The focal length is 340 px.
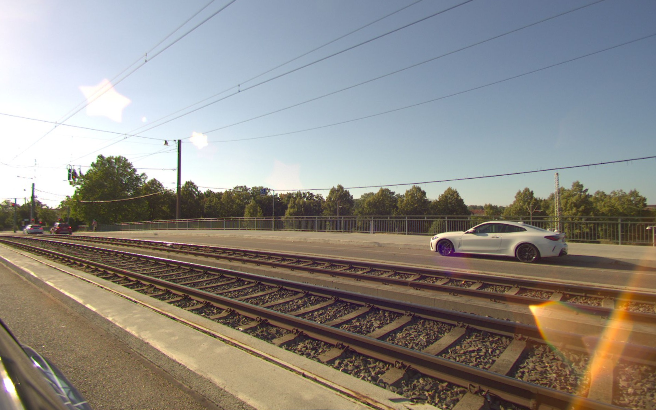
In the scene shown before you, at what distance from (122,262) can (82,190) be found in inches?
2627

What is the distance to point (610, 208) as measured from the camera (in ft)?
224

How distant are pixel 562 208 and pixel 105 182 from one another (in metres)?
90.7

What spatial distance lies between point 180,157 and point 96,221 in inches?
843

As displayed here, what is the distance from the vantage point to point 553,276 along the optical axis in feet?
28.5

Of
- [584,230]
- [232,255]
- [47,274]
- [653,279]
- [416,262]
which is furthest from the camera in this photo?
[584,230]

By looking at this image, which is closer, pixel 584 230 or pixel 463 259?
pixel 463 259

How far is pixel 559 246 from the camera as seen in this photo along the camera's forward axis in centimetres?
1119

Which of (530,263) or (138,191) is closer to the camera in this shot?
(530,263)

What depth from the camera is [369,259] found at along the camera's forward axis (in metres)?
12.0

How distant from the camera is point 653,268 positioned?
34.5ft

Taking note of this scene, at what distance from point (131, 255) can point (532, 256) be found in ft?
44.4

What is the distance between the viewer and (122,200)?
207 ft

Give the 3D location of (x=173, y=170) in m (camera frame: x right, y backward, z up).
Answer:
(-19.12, -43.54, 4.12)

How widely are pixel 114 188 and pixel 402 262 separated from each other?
67.1 m

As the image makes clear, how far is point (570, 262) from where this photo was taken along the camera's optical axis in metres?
11.7

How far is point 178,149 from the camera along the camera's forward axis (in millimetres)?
43631

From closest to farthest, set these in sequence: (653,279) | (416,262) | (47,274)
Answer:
(47,274)
(653,279)
(416,262)

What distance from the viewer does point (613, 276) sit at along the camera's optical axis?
8771mm

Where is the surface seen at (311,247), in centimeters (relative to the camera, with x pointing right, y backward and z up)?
(-57, -1680, -211)

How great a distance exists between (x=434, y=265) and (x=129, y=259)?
380 inches

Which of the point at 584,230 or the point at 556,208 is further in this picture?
the point at 556,208

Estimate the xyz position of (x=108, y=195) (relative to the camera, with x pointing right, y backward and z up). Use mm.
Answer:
(-39538, -62783, 1514)
